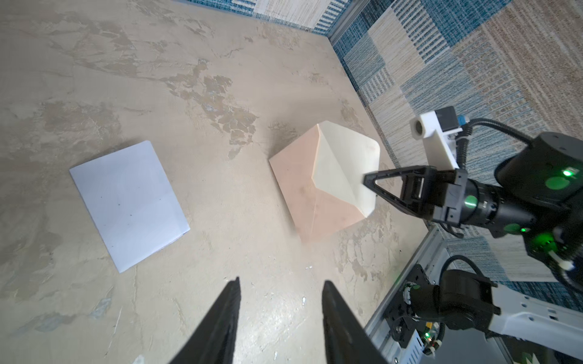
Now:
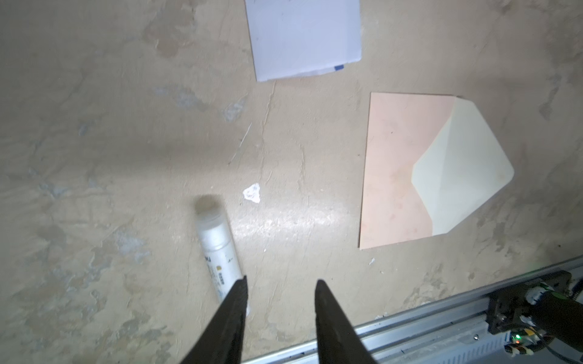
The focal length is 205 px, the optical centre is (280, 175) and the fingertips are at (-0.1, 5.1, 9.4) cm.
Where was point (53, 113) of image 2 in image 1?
out of view
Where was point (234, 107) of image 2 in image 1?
[102, 303]
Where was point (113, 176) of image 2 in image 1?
out of view
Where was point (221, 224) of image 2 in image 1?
out of view
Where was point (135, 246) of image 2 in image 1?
out of view
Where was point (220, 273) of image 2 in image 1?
out of view
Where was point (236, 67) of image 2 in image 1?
[98, 272]
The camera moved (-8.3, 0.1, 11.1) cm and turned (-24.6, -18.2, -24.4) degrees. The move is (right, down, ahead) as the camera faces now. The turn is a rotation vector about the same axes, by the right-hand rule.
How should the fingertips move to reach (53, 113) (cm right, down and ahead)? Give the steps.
Match in image 1: out of view, so can't triangulate
Depth by eye ≈ 14.3 cm
Right of the camera ≈ -15.9 cm
Down from the camera ≈ -4.1 cm
Offset = (right, down, depth) − fingertips = (-15.9, -4.1, 14.3) − (-0.1, 5.1, 9.4) = (-15.8, -9.2, 4.9) cm
Between the fingers? no
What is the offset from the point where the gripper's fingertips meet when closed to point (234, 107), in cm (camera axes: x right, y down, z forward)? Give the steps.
Match in image 1: (102, 303)
Lens distortion: small
Without the rotation = (102, 303) rotated by (24.6, 18.2, 24.4) degrees = (192, 142)
Shift in x = 192 − 234 = -42 px
Pixels from centre = 192 − 280 = -88 px
Depth = (focal length × move right − pixels from centre × move ahead) ÷ shift = (205 × (-8.3) − (-88) × 11.1) ÷ (-42) = (-1701.5 − (-976.8)) ÷ (-42) = -724.7 ÷ (-42) = 17.3 cm
Right of the camera ≈ -3.8 cm
Down from the camera ≈ -5.4 cm
Offset = (right, down, depth) − fingertips = (-3.8, -5.4, 17.3) − (-0.1, 5.1, 9.4) = (-3.7, -10.5, 7.9) cm
Between the fingers? no
